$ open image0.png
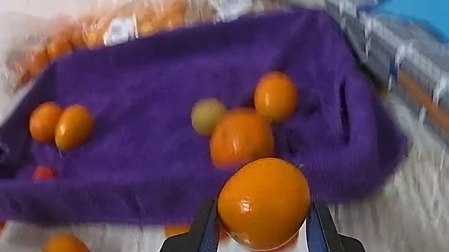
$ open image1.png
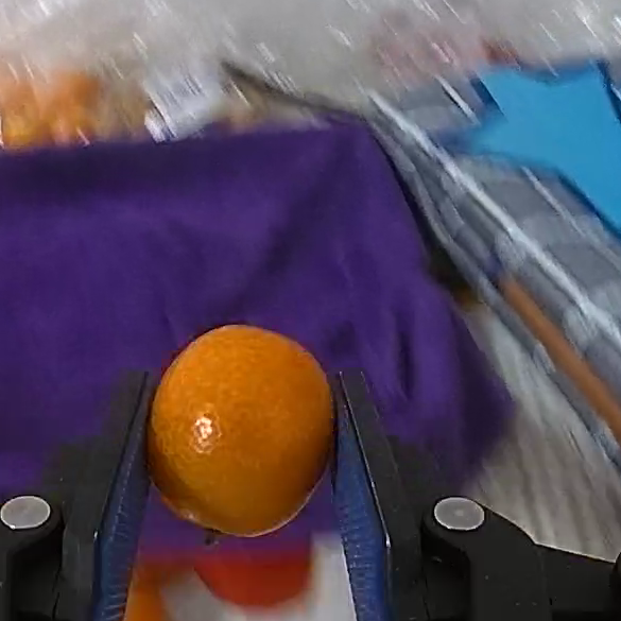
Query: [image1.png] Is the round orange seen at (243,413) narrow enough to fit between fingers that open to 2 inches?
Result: yes
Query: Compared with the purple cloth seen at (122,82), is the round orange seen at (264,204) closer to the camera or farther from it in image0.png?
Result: closer
